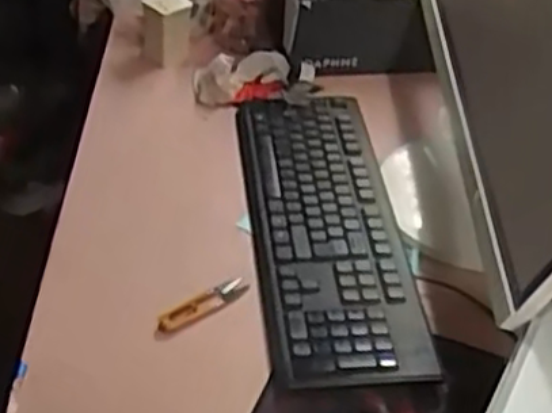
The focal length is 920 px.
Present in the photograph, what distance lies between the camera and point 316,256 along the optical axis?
917mm

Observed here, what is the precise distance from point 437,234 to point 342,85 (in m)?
0.257

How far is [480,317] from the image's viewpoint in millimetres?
908

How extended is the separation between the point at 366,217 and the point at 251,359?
210mm

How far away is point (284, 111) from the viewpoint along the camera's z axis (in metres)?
1.074

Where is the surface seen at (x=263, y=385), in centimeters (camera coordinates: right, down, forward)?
(-1.1, 15.9, 81.3)

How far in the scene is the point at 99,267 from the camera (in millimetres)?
907

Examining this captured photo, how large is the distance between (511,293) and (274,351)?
21.9 cm

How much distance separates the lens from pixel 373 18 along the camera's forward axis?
1126 millimetres

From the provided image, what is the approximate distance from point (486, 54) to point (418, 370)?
0.547m

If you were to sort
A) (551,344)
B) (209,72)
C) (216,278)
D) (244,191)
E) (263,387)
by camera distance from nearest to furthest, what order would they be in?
(551,344), (263,387), (216,278), (244,191), (209,72)

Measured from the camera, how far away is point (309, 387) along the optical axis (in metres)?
0.806

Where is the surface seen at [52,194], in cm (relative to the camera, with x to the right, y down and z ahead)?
(-37.1, -2.0, 152.1)

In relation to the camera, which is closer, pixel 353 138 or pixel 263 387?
pixel 263 387

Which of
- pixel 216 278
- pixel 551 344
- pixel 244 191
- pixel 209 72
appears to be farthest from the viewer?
pixel 209 72

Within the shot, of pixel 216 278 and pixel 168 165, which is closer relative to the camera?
pixel 216 278

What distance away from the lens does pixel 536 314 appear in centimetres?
73.9

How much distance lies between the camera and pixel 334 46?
1144mm

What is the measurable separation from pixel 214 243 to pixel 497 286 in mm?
300

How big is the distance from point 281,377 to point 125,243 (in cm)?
22.9

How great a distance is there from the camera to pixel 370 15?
3.697 feet

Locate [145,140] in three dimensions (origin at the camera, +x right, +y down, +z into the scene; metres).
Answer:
(-0.152, -0.077, 1.069)

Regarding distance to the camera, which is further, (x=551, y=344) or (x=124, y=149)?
(x=124, y=149)
